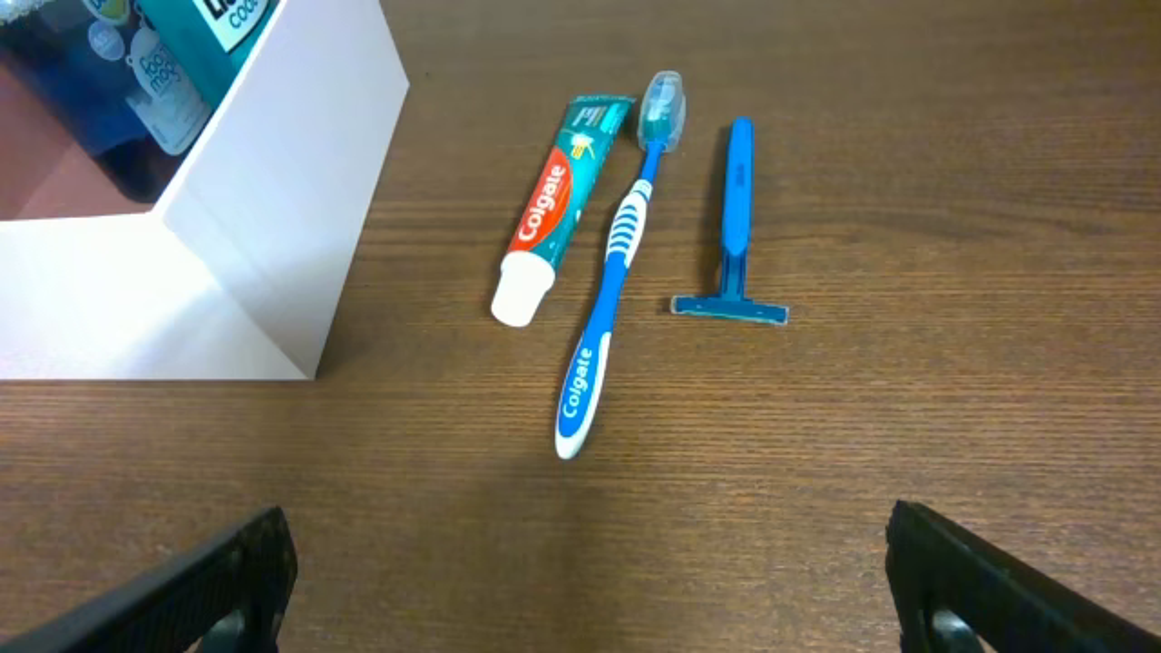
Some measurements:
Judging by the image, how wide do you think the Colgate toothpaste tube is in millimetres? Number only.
22
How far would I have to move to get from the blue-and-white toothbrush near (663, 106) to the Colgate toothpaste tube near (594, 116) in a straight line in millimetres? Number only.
35
